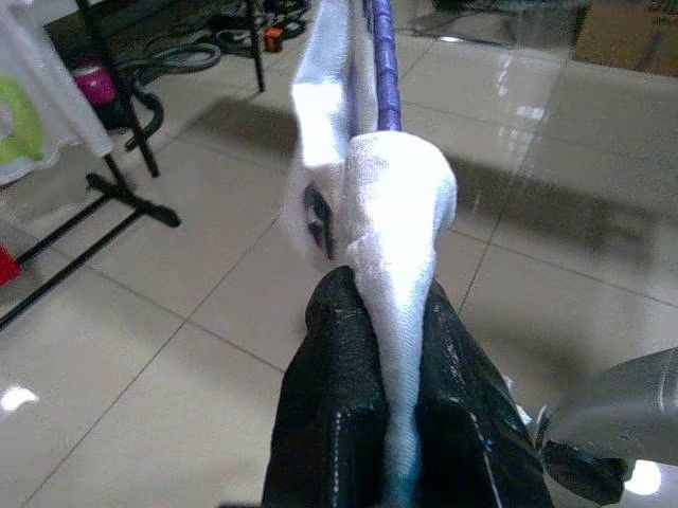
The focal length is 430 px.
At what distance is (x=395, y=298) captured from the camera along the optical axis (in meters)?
0.066

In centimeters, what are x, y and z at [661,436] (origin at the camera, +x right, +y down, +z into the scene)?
(28.4, 16.5, 38.2)

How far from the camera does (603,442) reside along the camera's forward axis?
43.9 cm

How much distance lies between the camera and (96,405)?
84.9cm

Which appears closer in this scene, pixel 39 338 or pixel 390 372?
pixel 390 372

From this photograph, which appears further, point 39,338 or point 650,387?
point 39,338

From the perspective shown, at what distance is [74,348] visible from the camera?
36.18 inches

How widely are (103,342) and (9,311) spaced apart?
0.253 metres

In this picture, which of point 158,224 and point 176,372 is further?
point 158,224

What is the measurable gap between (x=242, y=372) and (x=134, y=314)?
29.3 cm

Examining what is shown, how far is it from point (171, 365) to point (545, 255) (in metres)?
0.918

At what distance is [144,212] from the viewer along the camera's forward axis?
3.792 ft

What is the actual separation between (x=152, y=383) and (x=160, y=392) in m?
0.027

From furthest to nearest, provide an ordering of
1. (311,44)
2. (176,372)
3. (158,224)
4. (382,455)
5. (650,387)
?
(158,224) > (176,372) > (650,387) > (311,44) > (382,455)

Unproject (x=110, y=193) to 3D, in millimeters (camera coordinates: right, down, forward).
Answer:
(-646, -164, 1181)

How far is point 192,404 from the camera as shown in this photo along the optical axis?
0.855 meters

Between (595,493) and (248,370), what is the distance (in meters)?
0.639

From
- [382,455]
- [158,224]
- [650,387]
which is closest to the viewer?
[382,455]

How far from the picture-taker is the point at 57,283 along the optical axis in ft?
3.343

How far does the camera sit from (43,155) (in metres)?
0.936

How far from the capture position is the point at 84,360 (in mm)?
903

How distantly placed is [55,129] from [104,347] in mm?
478

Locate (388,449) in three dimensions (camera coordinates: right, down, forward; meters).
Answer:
(0.006, 0.028, 0.060)
